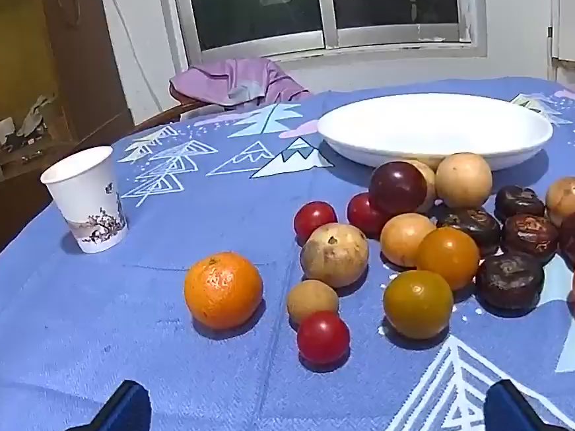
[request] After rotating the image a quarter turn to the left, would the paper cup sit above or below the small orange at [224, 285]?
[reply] below
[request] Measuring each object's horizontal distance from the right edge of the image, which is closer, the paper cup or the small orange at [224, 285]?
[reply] the small orange
